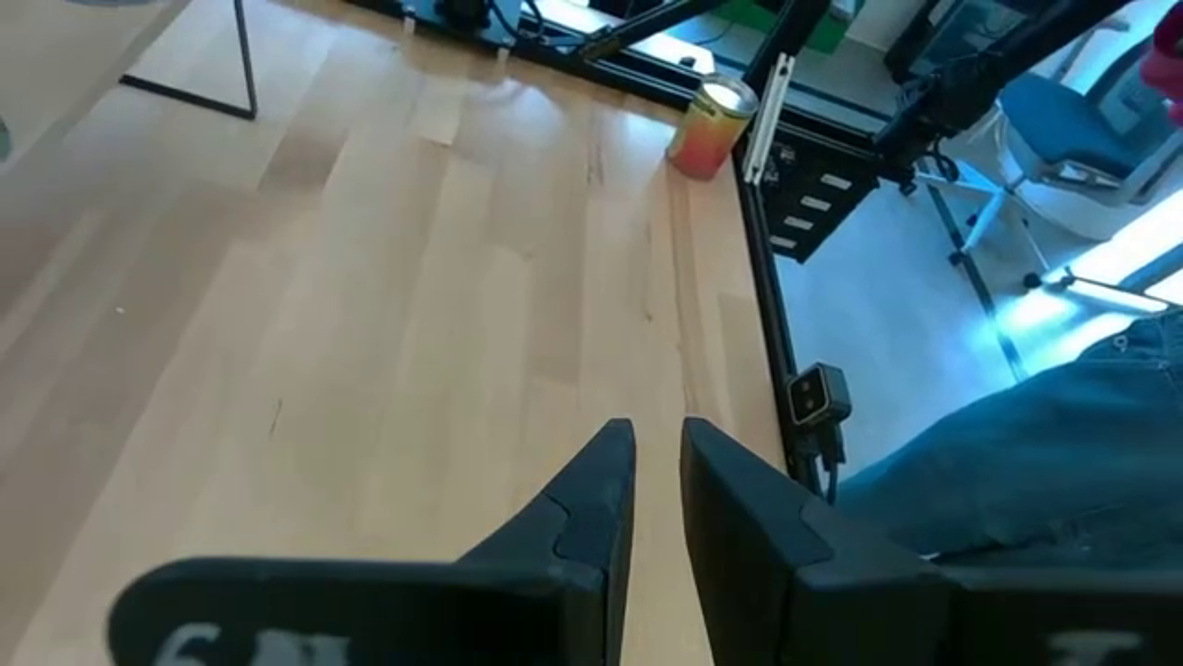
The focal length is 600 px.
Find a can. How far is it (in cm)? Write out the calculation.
Position in the image: (725, 102)
Endpoints: (685, 113), (737, 139)
Size in the image = sqrt((737 - 685)**2 + (139 - 113)**2) = 58 px
Physical size ~ 6.3 cm
Depth = focal length * physical size / size in the image = 600 * 6.3 / 58 = 65.2 cm
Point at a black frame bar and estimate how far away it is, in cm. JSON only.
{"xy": [187, 95], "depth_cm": 51.9}
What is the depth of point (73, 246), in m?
0.411
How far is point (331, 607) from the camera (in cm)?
3.5
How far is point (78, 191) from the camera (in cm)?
43.5
